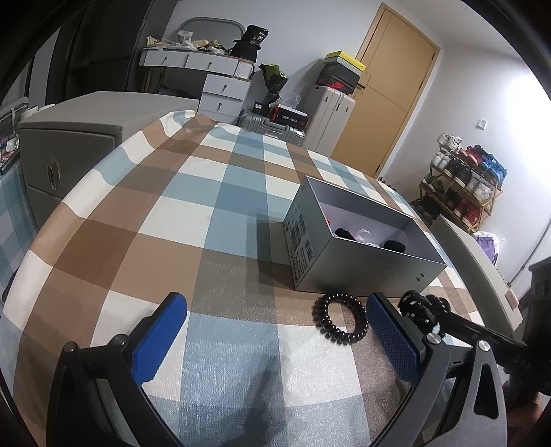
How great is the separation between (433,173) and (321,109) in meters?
1.14

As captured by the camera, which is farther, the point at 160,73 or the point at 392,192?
the point at 160,73

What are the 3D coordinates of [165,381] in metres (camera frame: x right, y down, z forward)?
(-0.064, 0.085, 0.088)

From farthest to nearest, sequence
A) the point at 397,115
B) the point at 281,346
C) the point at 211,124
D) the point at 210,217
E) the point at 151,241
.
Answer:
1. the point at 397,115
2. the point at 211,124
3. the point at 210,217
4. the point at 151,241
5. the point at 281,346

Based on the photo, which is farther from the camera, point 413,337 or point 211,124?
point 211,124

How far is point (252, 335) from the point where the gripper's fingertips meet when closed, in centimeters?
3.8

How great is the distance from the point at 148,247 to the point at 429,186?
6.079ft

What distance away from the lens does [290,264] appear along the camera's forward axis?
0.660 ft

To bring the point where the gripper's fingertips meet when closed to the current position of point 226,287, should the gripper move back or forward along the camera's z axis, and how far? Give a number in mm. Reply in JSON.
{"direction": "forward", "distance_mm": 26}

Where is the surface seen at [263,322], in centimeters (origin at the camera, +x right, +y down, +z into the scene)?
(-0.9, 6.4, 14.5)

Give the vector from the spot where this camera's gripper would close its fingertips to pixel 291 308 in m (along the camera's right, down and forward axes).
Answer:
(0.013, 0.025, 0.032)

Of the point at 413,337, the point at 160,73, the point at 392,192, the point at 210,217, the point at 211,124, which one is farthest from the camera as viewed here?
the point at 160,73

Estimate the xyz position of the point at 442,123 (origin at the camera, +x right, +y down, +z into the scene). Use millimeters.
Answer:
(1701, -1140, 1433)

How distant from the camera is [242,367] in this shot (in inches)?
4.49

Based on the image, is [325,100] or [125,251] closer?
[125,251]

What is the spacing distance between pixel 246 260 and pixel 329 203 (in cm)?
11.6

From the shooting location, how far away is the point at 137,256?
143 millimetres

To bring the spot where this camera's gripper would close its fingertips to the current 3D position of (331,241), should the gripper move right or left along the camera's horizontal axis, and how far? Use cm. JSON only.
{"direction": "right", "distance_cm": 3.9}

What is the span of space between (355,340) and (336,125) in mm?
1704

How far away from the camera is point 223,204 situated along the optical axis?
0.24m

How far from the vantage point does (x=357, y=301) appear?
7.19 inches

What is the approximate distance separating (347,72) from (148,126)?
5.613 feet

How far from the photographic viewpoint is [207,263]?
0.549ft

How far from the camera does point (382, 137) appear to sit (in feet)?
6.63

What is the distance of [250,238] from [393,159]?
260.2cm

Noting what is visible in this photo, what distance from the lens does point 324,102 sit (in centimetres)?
136.0

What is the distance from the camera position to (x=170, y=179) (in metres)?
0.24
